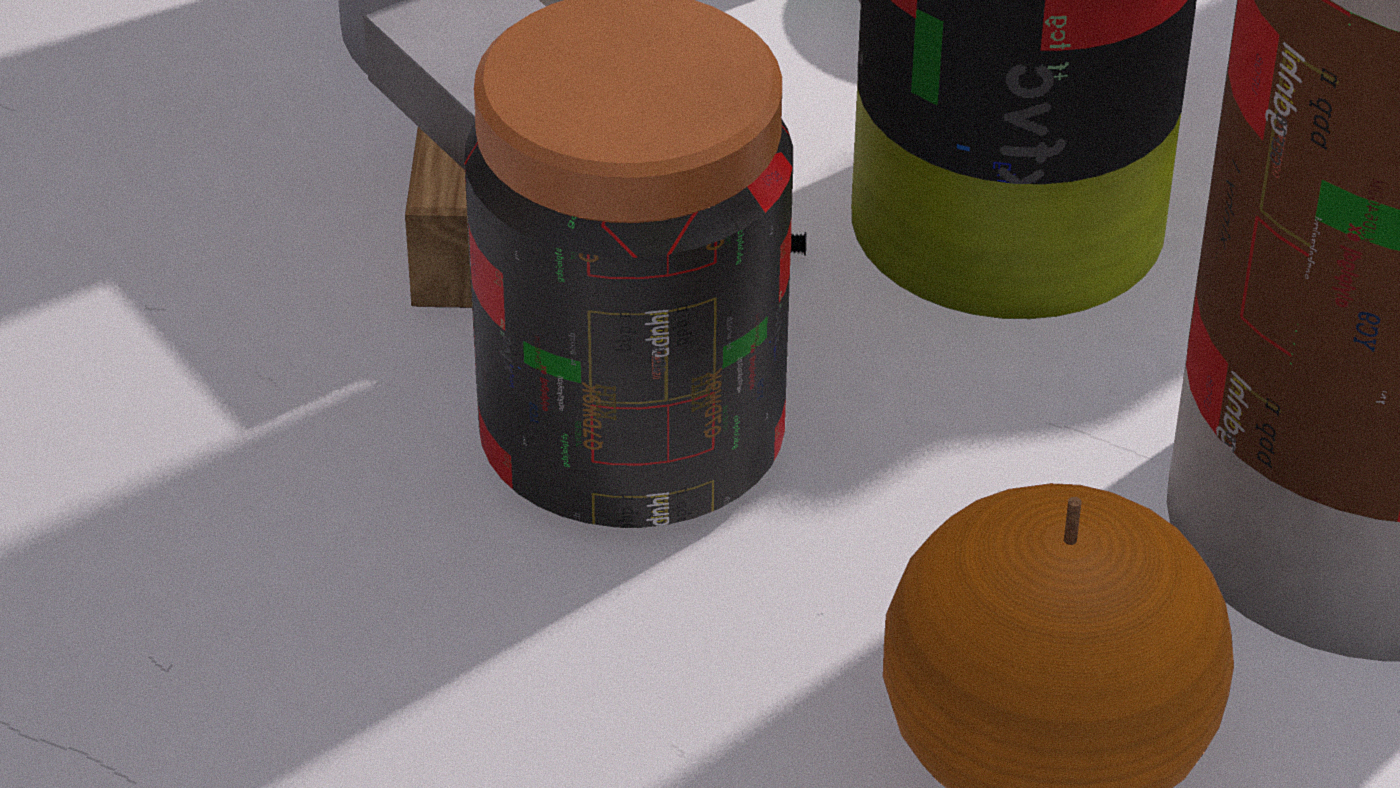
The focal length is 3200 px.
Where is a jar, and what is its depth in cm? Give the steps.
Location: (630, 259)
Opposite edges: (470, 264), (789, 264)
Apparent size = 789 - 470 = 319 px
Real size ~ 6.6 cm
Depth = focal length * real size / apparent size = 3200 * 6.6 / 319 = 66.2 cm
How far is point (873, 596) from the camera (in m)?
0.677
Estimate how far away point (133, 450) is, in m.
0.709
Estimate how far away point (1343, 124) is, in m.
0.584
